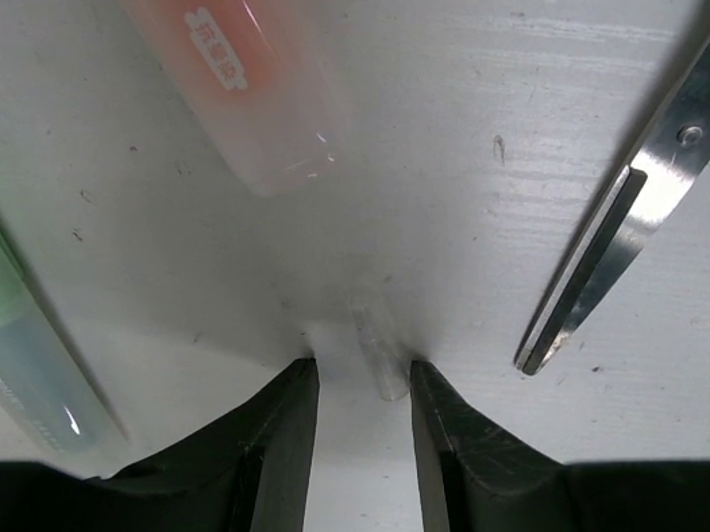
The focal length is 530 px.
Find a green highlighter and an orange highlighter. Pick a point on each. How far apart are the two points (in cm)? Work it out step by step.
Green highlighter: at (3, 338), depth ≈ 12.5 cm
Orange highlighter: at (227, 41), depth ≈ 8.5 cm
Gap across the image ≈ 8.3 cm
Depth gap = 12.5 - 8.5 = 4.0 cm
Straight-line distance = √(gap across the image² + depth gap²) = √(8.3² + 4.0²) = 9.2 cm
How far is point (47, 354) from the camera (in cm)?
13.5
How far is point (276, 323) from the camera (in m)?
0.137
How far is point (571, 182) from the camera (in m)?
0.109
